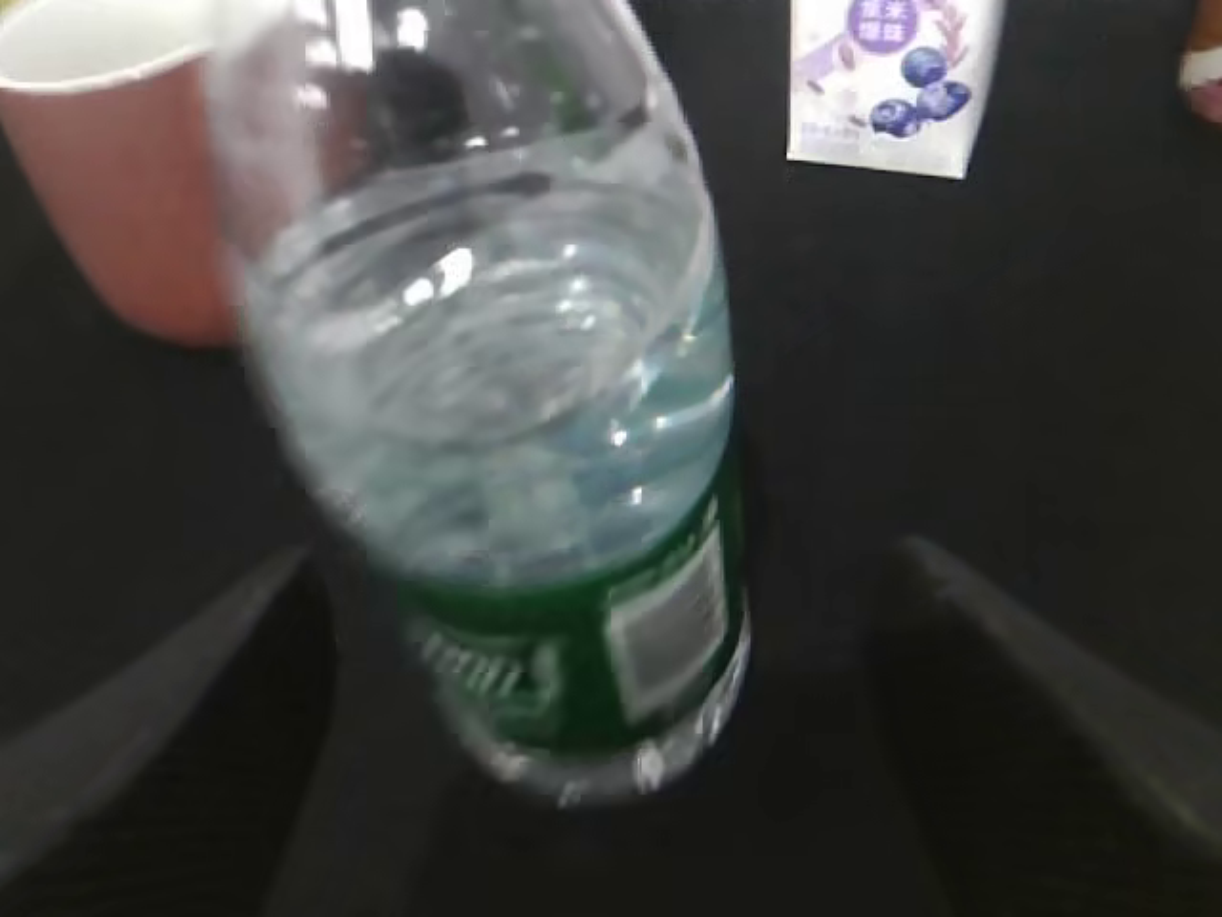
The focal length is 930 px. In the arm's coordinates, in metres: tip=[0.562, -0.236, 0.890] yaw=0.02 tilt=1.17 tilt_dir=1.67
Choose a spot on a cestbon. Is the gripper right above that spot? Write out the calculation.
Cestbon: pixel (516, 440)
Going straight down, the gripper lands at: (606, 620)
Error right in the picture ≈ -0.004 m
Error up in the picture ≈ 0.005 m
Picture right, in the arm's axes = (cos(yaw), sin(yaw)) = (cos(0.02), sin(0.02)) = (1.000, 0.020)
Picture up, in the arm's axes = (-sin(yaw), cos(yaw)) = (-0.020, 1.000)
Move = error right × picture right + error up × picture up = -0.004 × (1.000, 0.020) + 0.005 × (-0.020, 1.000) = (-0.004, 0.005) m
Goal = tip + move = (0.562, -0.236) + (-0.004, 0.005) = (0.558, -0.231) m
Length of the move = √((-0.004)² + 0.005²) = 0.006 m
Lined up (within 0.02 m)? 0.006 < 0.02, so yes
